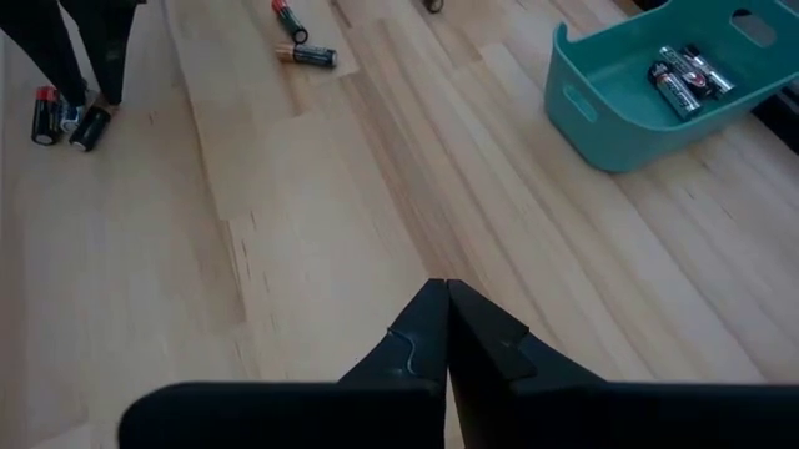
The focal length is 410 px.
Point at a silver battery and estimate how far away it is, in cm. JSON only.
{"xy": [722, 85], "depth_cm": 29.2}
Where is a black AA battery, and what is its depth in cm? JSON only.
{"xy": [88, 135], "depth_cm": 29.5}
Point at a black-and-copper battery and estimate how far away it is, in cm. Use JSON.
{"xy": [45, 132], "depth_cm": 29.4}
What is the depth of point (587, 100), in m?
0.242
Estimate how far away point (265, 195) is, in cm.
27.7
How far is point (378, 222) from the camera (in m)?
0.266
